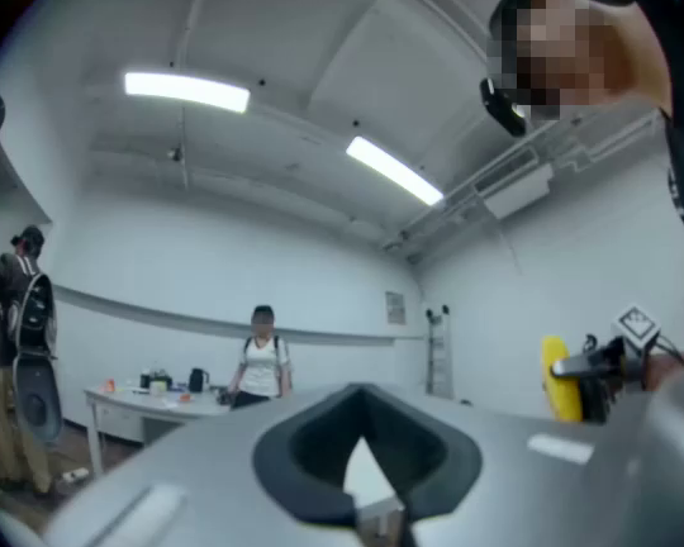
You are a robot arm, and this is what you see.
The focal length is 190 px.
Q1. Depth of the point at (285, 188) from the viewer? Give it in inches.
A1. Its depth is about 92.9 inches.

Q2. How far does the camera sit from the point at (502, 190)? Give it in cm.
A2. Maybe 189.6 centimeters.

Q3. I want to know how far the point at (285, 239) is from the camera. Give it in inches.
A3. Around 103.5 inches.

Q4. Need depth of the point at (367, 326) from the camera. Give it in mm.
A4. It's 2814 millimeters away.

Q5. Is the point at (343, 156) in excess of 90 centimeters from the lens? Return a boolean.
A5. true

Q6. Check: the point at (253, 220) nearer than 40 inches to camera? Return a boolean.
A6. false

